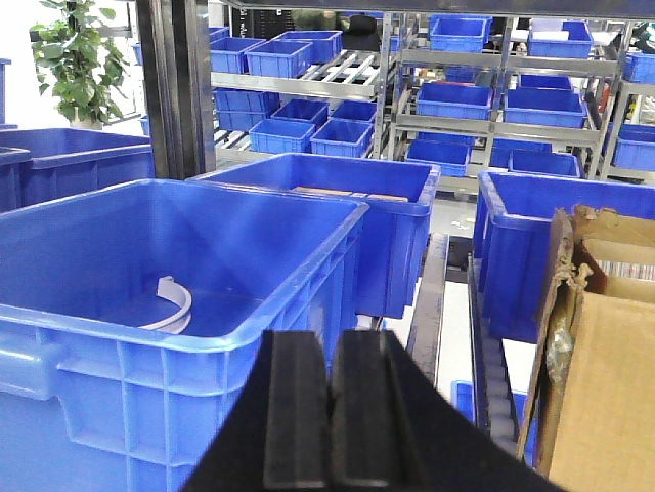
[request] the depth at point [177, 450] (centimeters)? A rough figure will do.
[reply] Close to 29 cm.
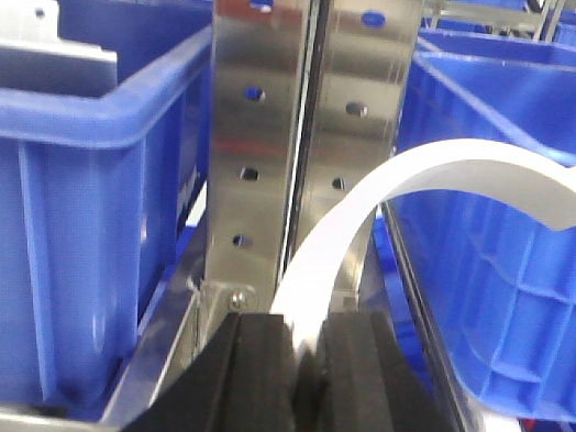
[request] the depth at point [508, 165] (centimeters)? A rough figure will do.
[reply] Close to 17 cm.
